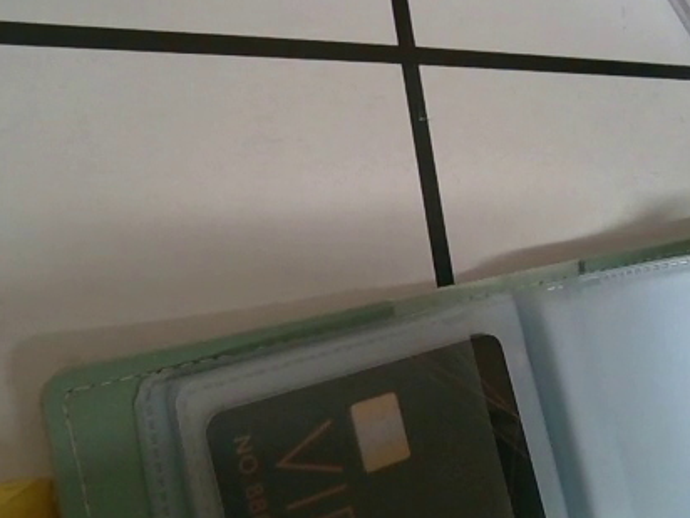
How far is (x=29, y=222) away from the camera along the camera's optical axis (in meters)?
0.104

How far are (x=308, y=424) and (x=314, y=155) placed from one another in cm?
4.9

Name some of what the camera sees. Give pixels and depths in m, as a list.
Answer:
- card holder (102, 438): 0.096 m

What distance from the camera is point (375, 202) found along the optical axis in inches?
4.95

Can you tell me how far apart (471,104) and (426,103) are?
11mm

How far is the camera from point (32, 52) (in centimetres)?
10.9

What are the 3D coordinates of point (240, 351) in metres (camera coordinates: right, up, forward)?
(-0.017, -0.015, 0.108)

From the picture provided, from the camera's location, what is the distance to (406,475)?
0.345 feet

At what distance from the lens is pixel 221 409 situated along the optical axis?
3.87 inches

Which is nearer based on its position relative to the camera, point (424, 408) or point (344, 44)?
point (424, 408)

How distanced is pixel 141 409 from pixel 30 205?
3.6 centimetres

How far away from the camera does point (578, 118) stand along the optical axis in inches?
5.85

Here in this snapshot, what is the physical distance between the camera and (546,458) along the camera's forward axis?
0.382 feet

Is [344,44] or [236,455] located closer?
[236,455]

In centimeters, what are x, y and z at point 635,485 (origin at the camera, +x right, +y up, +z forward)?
(5.6, -4.3, 12.3)

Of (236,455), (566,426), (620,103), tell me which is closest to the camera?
(236,455)

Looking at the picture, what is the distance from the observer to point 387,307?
11.9 centimetres
